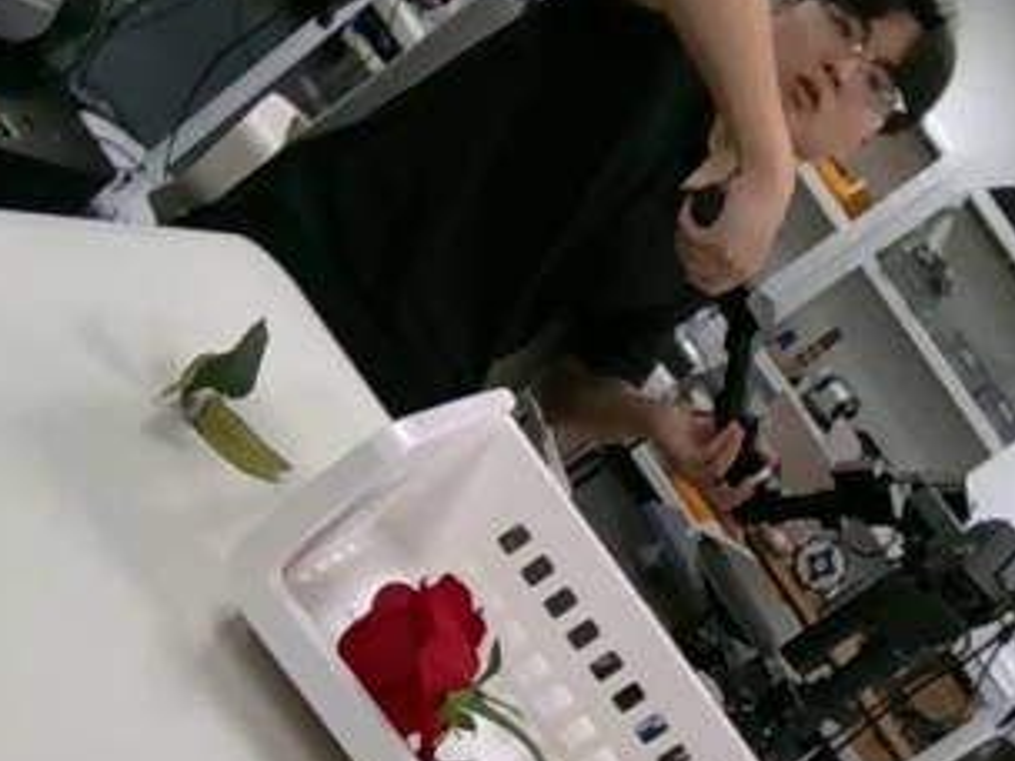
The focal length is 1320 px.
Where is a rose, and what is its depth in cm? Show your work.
Pixel: (412, 652)
Edges: (374, 595), (460, 693)
Apparent size = √((460 − 374)² + (693 − 595)²) = 130 px
Physical size ≈ 6.1 cm
Depth = focal length × physical size / apparent size = 1320 × 6.1 / 130 = 61.9 cm
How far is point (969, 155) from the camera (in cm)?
563.2
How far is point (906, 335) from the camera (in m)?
5.638
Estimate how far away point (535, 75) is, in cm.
130.4
